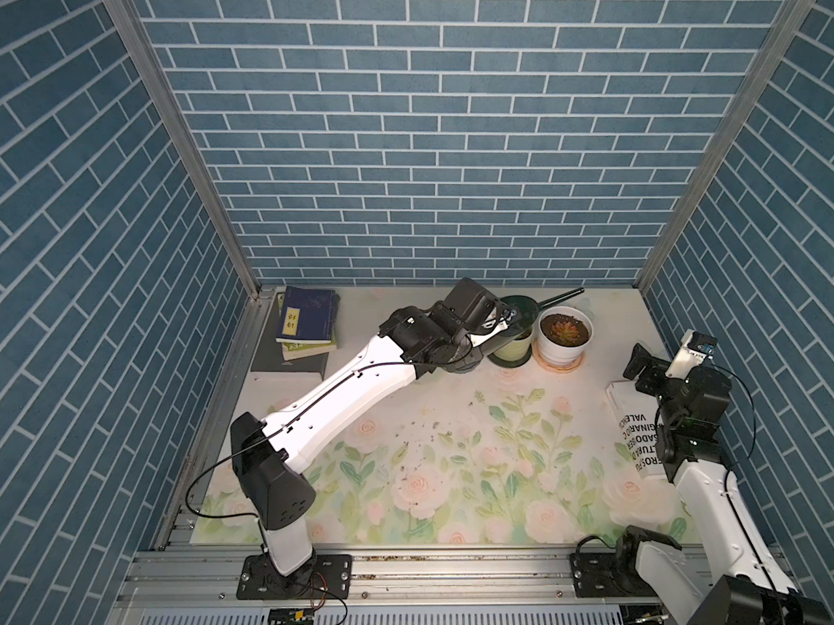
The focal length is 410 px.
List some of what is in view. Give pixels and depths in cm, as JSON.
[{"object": "dark blue book", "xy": [299, 302], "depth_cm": 108.7}]
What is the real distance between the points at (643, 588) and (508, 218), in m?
0.841
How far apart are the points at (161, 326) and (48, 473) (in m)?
0.331
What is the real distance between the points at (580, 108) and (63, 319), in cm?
101.9
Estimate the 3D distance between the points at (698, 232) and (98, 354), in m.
1.307
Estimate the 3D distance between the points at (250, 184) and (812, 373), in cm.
123.1
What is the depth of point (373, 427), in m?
0.943
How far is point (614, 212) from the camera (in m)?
1.072
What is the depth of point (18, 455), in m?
0.556
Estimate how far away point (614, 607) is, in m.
0.726
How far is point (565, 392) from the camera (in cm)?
101.8
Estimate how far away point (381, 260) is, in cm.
119.2
